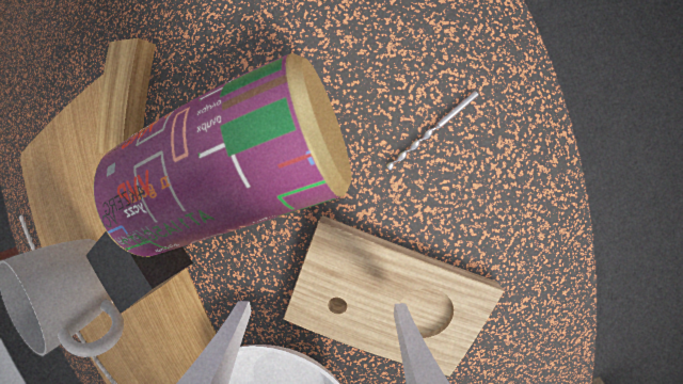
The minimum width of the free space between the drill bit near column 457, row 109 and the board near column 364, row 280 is 1.5 inches.
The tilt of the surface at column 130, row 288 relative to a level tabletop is 0 degrees.
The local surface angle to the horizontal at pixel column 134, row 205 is 11 degrees.
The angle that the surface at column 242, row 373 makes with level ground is 46 degrees.
